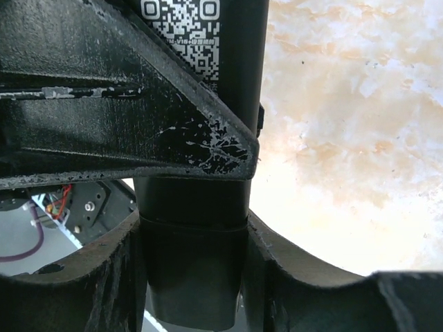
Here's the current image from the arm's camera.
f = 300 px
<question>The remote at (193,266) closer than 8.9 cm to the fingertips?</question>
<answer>yes</answer>
